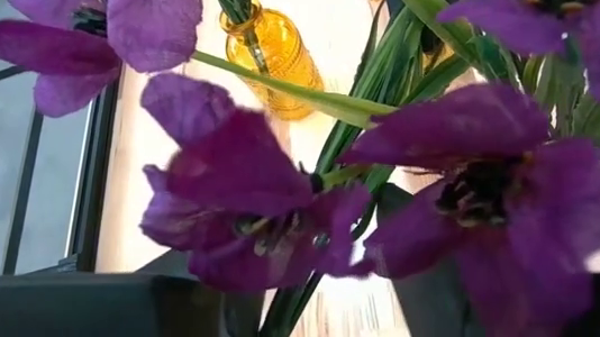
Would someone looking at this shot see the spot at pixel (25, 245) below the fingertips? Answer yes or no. yes
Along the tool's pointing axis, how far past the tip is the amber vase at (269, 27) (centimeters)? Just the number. 19.3
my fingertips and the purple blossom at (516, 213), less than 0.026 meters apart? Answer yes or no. no
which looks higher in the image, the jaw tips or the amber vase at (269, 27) the amber vase at (269, 27)
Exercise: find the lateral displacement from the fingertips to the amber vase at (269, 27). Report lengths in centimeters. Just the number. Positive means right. -2.8
